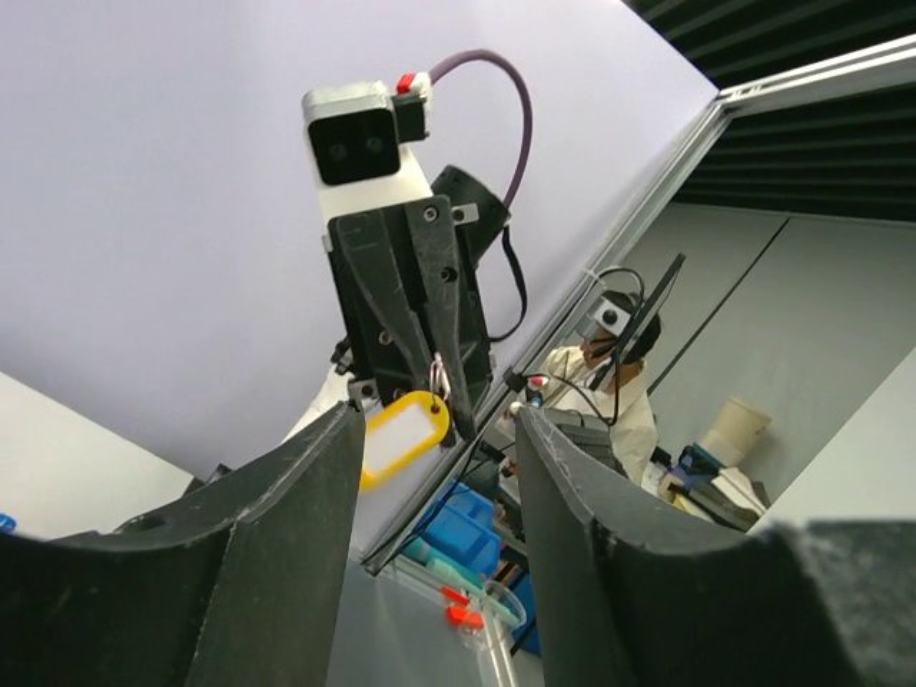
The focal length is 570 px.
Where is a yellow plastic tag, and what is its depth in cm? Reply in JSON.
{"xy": [411, 425], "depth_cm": 20.9}
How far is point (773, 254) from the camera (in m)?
3.677
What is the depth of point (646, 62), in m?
0.805
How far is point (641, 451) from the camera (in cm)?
139.4
